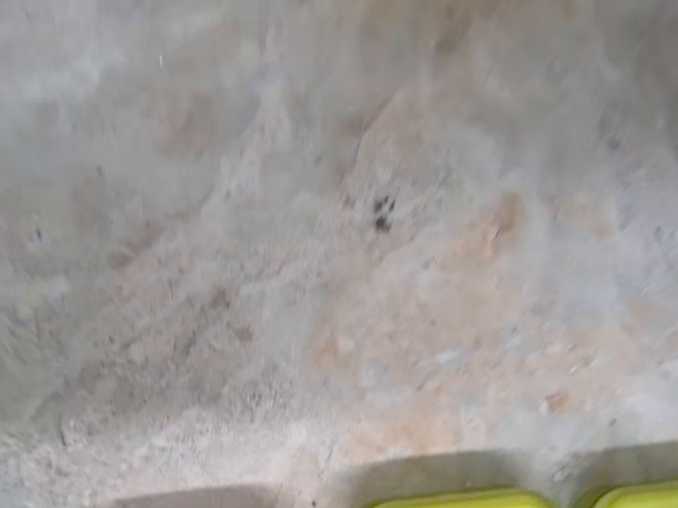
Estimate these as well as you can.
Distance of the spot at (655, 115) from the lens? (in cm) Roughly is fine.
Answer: 25
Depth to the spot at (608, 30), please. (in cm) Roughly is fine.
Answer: 25
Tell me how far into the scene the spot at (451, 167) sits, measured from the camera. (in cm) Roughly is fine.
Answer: 23
